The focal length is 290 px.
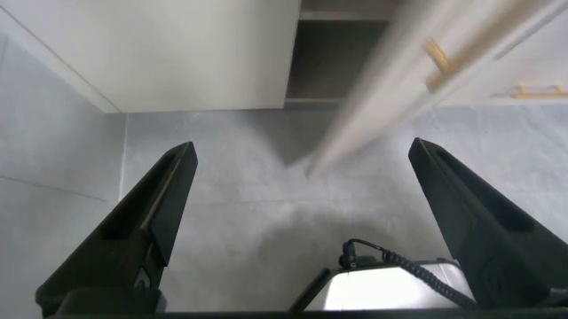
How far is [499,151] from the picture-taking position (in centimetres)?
88.2

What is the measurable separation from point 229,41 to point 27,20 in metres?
0.27

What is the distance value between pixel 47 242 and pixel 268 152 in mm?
500

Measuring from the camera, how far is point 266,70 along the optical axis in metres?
0.53

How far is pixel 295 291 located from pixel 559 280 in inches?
27.89

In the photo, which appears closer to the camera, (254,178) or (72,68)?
(72,68)

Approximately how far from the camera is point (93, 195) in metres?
0.62

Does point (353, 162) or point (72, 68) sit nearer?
point (72, 68)

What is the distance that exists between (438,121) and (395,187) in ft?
0.88

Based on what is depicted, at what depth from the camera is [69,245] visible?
0.54 m

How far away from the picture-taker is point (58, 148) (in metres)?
0.51

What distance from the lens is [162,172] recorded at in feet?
0.34

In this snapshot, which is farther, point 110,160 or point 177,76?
point 110,160

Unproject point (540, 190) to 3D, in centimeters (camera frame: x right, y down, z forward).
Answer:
(79.7, 8.7, 87.1)

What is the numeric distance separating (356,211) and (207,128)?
18.16 inches

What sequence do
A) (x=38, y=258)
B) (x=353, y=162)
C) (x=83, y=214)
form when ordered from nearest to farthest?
(x=38, y=258) < (x=83, y=214) < (x=353, y=162)

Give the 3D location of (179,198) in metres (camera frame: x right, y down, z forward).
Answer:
(-0.040, 0.013, 0.109)

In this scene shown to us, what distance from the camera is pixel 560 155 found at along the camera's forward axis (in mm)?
912

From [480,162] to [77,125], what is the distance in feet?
3.48

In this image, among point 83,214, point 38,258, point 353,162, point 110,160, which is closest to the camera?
point 38,258

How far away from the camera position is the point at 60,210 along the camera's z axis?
51.8 centimetres

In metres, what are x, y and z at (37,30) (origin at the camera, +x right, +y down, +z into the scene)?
(-0.340, -0.184, 0.389)

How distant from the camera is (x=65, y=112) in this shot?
0.53 metres
